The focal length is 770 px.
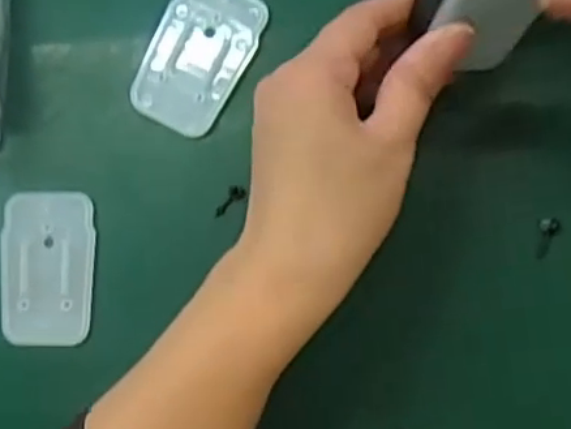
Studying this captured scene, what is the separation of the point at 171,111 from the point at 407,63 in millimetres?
121

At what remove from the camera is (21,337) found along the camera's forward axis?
35.4 cm

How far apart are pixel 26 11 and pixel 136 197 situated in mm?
102

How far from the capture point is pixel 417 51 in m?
0.276

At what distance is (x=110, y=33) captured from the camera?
1.173 feet

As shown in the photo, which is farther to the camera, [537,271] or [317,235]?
[537,271]

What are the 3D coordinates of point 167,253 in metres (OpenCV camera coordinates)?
(-0.057, 0.019, 0.375)

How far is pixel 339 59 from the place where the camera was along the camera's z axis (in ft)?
0.892

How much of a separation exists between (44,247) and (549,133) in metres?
0.235

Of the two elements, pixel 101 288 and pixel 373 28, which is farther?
pixel 101 288

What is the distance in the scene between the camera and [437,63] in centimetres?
27.7

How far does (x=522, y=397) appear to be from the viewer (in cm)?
36.0

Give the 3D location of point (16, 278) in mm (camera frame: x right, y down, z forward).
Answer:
(-125, 29, 355)

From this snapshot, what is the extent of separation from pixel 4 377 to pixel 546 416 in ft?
0.823

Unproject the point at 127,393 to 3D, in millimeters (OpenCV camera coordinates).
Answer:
(-58, 65, 281)

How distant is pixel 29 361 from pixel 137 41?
0.158 meters

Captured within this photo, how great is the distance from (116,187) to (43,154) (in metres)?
0.038

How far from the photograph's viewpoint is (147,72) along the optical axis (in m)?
0.355

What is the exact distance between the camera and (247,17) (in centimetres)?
34.9

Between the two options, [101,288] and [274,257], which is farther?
[101,288]

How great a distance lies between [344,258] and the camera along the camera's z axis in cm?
26.8
